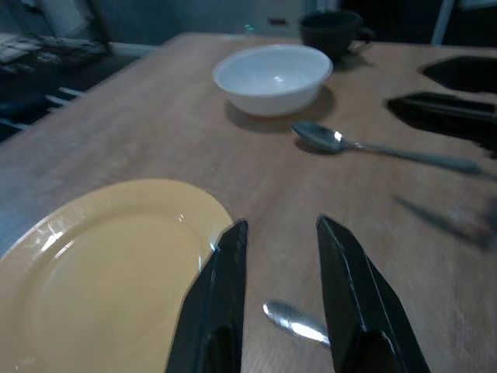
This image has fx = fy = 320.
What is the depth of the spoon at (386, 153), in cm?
31.1
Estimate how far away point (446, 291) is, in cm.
21.5
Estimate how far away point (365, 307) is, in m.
0.067
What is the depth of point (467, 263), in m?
0.231
